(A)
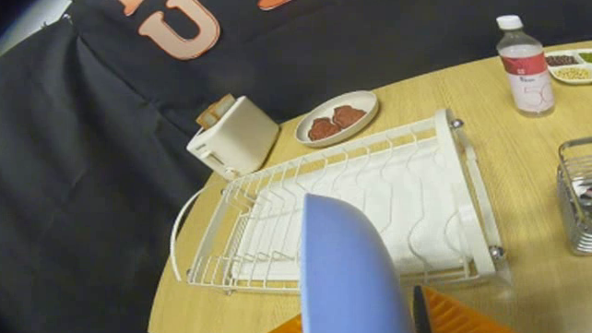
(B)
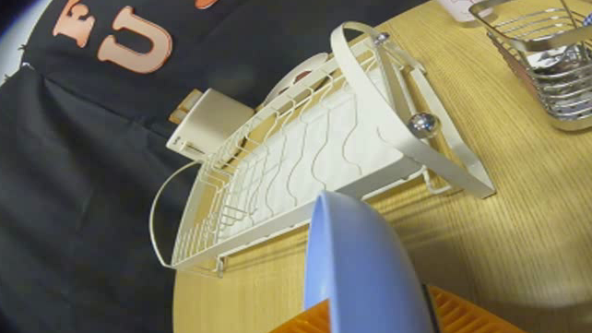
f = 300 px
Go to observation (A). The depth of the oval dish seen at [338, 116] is 63.3 cm.
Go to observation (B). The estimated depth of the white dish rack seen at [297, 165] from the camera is 43.1 cm.
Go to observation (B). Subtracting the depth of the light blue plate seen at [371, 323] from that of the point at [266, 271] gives 30.3 cm.
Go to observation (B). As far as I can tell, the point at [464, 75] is 27.9 cm from the camera.
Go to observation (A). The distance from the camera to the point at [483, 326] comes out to 8.0 cm.
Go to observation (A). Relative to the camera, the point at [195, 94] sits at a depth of 93.6 cm.
